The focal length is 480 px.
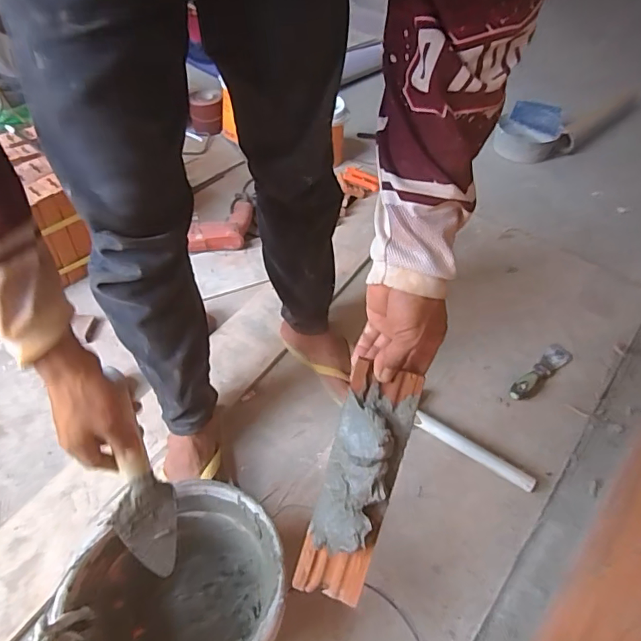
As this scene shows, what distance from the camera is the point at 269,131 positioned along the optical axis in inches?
23.82

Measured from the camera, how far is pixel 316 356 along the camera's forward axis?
2.956ft

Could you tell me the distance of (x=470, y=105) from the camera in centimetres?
34.7

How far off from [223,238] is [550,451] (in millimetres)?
823

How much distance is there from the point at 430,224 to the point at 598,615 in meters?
0.437

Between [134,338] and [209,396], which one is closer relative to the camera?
[134,338]

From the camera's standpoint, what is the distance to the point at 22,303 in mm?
402

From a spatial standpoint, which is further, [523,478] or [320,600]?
[523,478]

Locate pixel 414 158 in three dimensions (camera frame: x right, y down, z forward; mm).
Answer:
(73, -126, 373)

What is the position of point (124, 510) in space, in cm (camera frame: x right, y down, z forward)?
(-23.2, 22.5, 56.9)

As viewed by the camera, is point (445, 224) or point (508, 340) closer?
point (445, 224)

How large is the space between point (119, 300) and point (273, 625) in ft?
1.380

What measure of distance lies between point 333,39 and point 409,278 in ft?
1.146

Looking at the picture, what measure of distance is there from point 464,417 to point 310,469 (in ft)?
0.991

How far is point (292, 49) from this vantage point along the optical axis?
556 millimetres

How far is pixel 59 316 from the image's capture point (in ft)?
1.437

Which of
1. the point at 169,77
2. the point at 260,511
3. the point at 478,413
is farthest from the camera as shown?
the point at 478,413

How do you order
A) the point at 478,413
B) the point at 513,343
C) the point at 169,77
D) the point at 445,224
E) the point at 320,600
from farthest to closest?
the point at 513,343 > the point at 478,413 > the point at 320,600 > the point at 169,77 > the point at 445,224

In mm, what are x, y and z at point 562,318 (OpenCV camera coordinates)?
(530, -5, 1052)

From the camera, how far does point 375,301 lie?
1.478 feet

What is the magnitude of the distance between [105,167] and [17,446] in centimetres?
55.0

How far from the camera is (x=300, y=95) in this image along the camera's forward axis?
0.588m

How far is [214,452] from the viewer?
789mm
